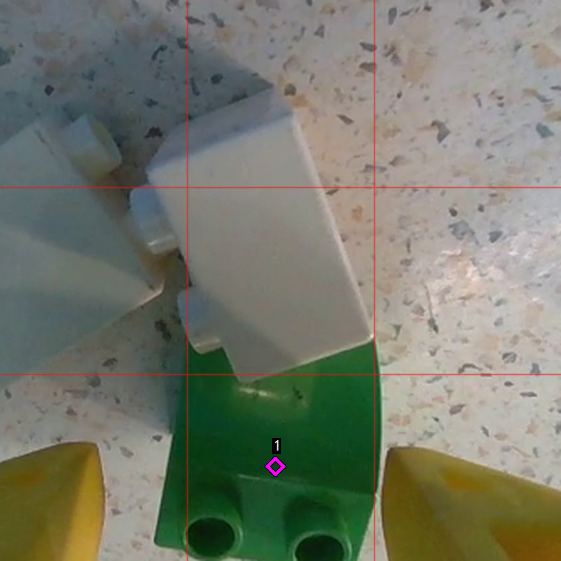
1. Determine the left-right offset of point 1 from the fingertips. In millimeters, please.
5 mm right.
